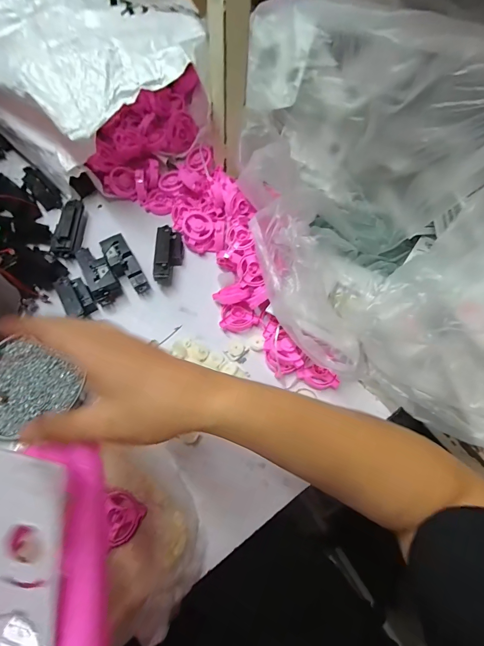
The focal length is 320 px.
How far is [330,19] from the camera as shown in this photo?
1.381ft

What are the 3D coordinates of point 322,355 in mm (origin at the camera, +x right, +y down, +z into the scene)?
(96, 38, 383)

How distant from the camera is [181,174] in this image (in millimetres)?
529

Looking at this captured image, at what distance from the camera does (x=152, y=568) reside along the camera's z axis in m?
0.316

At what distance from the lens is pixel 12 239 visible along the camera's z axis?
19.89 inches

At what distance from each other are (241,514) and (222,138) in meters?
0.517

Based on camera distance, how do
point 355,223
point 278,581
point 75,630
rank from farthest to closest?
1. point 355,223
2. point 278,581
3. point 75,630

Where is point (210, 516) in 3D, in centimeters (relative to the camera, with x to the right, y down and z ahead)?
(-3.6, 22.0, 36.6)

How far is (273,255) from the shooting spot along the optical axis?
40.9 cm

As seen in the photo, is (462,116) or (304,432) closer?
(304,432)

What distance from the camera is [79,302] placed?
1.462 feet

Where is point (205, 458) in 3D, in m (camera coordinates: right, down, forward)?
(-0.044, 0.164, 0.389)

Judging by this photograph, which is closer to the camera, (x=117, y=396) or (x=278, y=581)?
(x=117, y=396)

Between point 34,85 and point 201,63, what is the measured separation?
226 mm

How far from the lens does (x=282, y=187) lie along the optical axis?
0.419 metres

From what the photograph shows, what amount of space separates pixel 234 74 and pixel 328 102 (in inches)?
6.07

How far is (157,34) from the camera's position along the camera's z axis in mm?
460

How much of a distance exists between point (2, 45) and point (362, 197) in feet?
1.874

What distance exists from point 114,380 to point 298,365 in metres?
0.264

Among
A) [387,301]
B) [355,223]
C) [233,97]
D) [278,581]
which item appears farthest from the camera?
[355,223]

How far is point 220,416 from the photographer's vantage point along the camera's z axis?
8.56 inches

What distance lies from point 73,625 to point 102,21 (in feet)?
2.176
